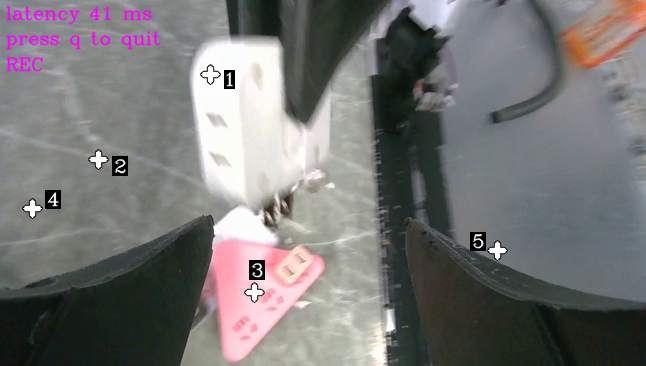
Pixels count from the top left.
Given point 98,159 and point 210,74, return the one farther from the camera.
Point 98,159.
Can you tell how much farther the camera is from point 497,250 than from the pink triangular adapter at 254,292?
12.0cm.
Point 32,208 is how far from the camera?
44.3cm.
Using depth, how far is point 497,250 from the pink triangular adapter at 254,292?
37.1cm.
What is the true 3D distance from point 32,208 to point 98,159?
10.2cm.
